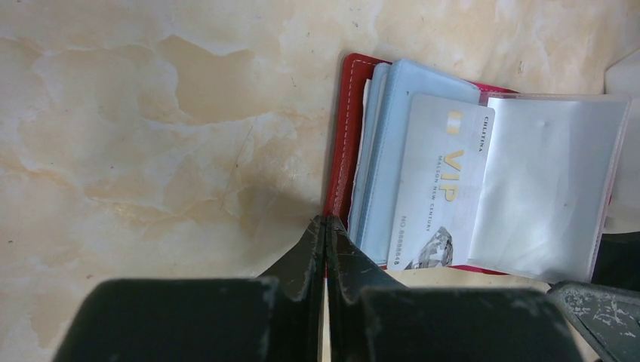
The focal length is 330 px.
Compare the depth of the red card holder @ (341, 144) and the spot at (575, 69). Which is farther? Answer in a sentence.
When the red card holder @ (341, 144) and the spot at (575, 69) are compared by camera distance, the farther is the spot at (575, 69).
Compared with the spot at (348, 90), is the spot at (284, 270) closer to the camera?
yes
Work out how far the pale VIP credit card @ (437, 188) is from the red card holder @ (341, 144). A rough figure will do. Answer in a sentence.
The pale VIP credit card @ (437, 188) and the red card holder @ (341, 144) sit about 5 centimeters from each other.
